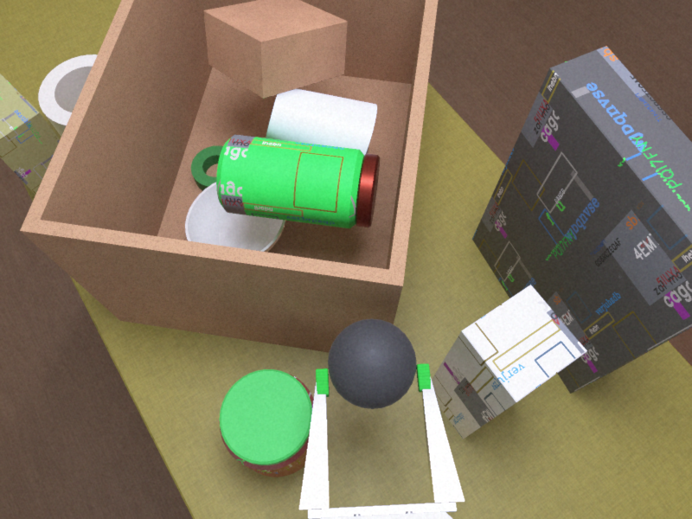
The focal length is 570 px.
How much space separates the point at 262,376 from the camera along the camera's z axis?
20.17 inches

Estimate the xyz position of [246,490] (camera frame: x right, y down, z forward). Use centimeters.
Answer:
(-9.9, 23.1, 57.3)

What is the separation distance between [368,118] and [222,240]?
0.228 metres

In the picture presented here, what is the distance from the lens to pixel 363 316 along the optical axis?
0.504 m

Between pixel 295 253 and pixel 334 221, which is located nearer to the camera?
pixel 334 221

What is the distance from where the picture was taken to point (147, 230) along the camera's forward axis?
0.657 meters

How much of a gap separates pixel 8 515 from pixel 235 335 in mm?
1027

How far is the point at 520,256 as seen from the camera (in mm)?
594

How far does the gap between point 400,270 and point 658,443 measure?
0.372 meters

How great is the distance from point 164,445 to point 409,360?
1.036 ft

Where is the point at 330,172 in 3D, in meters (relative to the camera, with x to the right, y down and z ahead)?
(-0.014, -0.079, 0.522)

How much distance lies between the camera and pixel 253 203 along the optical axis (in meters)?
0.539

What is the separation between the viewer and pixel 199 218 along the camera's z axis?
2.191 feet

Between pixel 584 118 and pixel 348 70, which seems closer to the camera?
pixel 584 118

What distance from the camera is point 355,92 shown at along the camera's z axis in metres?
0.779

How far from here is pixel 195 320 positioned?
0.599 metres

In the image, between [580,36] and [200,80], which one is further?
[580,36]
